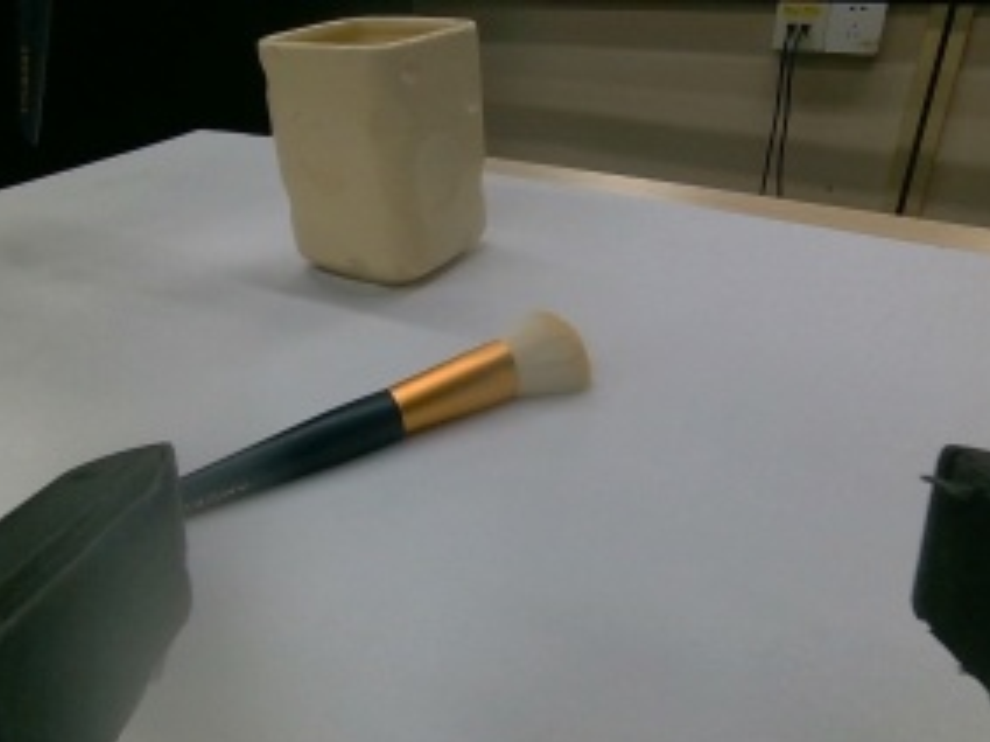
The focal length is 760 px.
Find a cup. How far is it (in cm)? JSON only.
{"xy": [372, 78], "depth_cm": 31.0}
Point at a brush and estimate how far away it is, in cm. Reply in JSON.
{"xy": [529, 362], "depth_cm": 27.2}
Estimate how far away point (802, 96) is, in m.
1.339
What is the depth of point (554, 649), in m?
0.189
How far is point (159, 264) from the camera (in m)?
0.415
